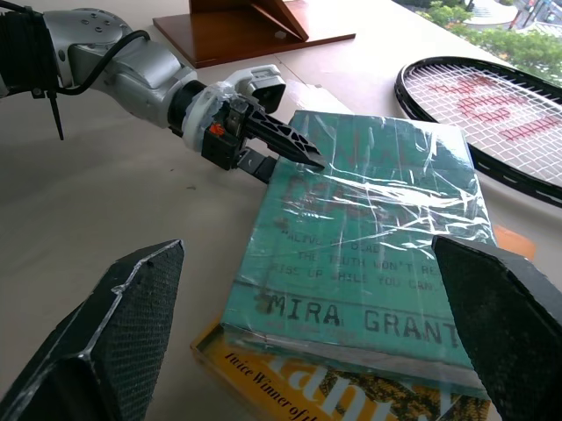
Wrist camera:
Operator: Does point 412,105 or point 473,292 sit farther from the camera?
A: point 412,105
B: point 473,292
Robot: A: point 412,105
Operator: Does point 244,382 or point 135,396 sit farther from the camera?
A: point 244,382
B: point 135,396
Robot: A: point 244,382
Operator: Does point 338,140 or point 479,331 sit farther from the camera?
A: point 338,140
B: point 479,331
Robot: A: point 338,140
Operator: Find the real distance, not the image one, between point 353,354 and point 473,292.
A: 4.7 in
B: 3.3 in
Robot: A: 4.7 in
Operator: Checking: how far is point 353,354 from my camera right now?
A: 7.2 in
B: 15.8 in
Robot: A: 7.2 in
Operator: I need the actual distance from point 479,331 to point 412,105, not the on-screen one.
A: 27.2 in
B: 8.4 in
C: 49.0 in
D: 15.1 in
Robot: D: 15.1 in
